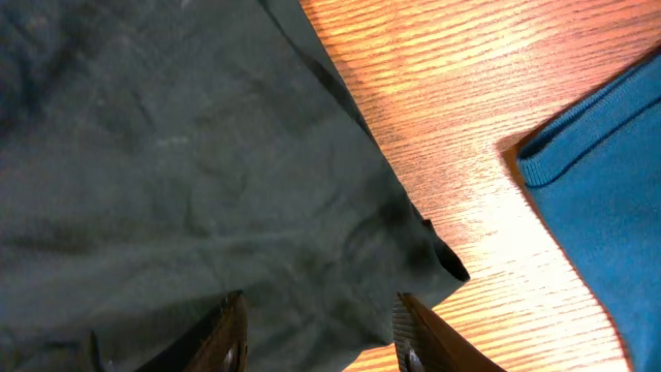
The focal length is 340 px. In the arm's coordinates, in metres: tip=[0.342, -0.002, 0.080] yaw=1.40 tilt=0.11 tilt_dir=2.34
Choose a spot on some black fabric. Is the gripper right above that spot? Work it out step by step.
Black fabric: pixel (200, 185)
Where the gripper would land: (317, 194)
Error right in the image ≈ -0.061 m
Error up in the image ≈ 0.005 m
Image right, in the arm's axes = (cos(yaw), sin(yaw)) = (cos(1.40), sin(1.40)) = (0.170, 0.985)
Image up, in the arm's axes = (-sin(yaw), cos(yaw)) = (-0.985, 0.170)
Move = error right × image right + error up × image up = -0.061 × (0.170, 0.985) + 0.005 × (-0.985, 0.170) = (-0.015, -0.059) m
New position = tip + move = (0.342, -0.002) + (-0.015, -0.059) = (0.327, -0.061) m
Distance to move = √((-0.015)² + (-0.059)²) = 0.061 m
Lined up (within 0.02 m)? 0.061 ≥ 0.02, so no
